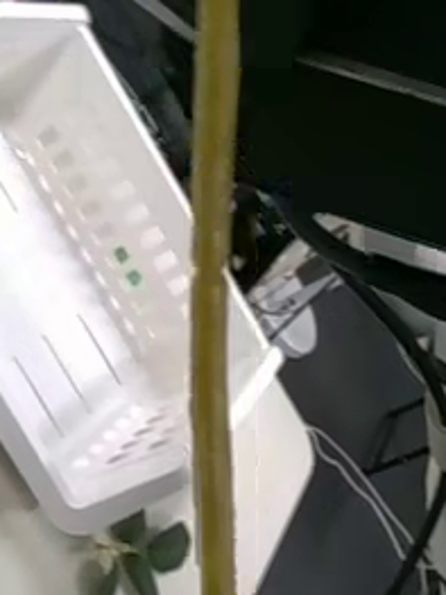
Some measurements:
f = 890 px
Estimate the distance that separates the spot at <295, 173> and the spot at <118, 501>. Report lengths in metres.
0.521 m.
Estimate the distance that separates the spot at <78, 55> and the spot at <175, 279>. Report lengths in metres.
0.218 m.
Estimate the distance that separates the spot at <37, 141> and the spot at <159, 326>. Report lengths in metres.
0.205 m.
